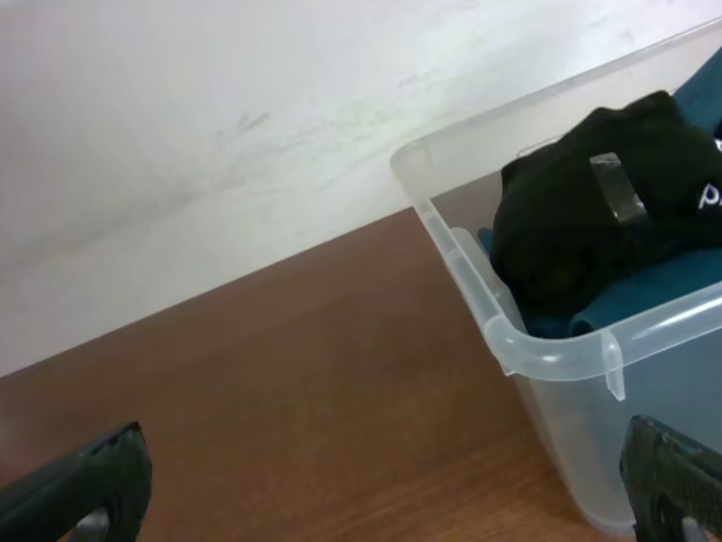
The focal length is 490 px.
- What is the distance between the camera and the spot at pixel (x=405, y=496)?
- Approximately 28.1 centimeters.
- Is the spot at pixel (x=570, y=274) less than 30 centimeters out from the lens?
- Yes.
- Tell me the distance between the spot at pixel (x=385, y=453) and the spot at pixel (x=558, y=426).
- Around 15.5 centimeters, point to point.
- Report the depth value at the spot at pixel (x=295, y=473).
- Close to 32.9 centimeters.
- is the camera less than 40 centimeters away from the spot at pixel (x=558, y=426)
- Yes.
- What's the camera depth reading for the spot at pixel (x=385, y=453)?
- Estimated at 31.3 centimeters.
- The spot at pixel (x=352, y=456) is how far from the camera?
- Estimated at 32.2 centimeters.
